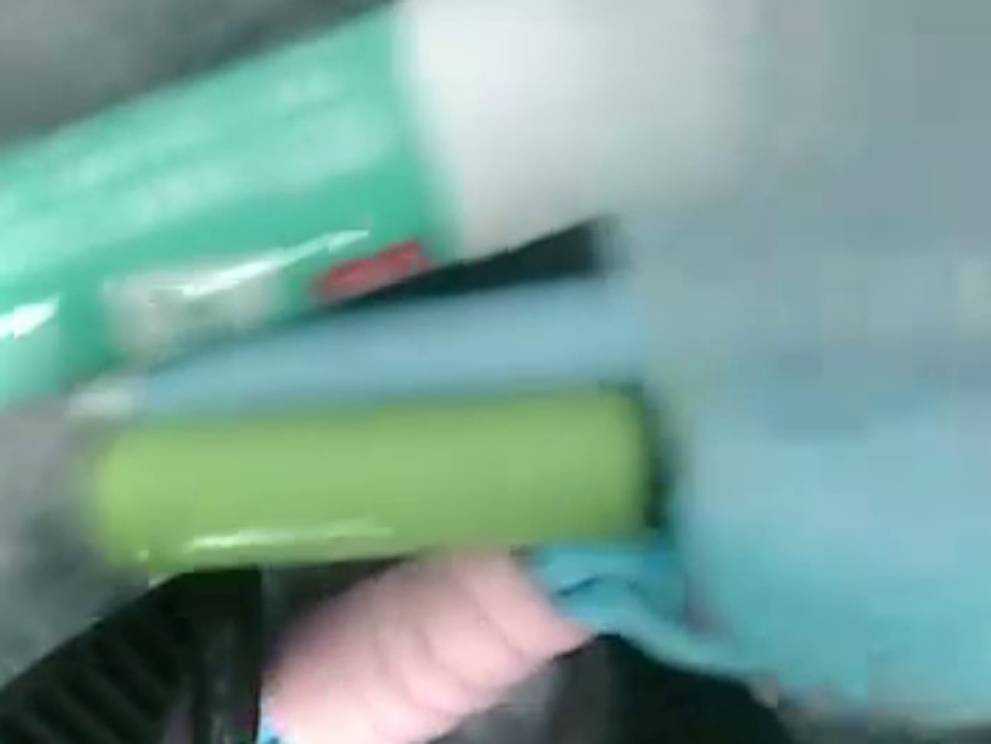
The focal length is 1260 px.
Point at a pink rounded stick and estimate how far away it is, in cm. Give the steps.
Position in the image: (414, 649)
Edges: (371, 580), (457, 722)
Size in the image = √((457 - 371)² + (722 - 580)²) = 166 px
Physical size ≈ 1.6 cm
Depth = focal length · physical size / size in the image = 1260 · 1.6 / 166 = 12.1 cm
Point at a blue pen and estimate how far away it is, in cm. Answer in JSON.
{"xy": [386, 360], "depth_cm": 11.2}
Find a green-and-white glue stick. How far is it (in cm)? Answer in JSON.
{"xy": [192, 226], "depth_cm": 10.1}
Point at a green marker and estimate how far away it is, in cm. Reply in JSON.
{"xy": [371, 473], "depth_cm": 11.1}
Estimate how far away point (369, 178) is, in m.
0.099
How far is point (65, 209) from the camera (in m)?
0.103
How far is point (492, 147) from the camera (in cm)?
9.8
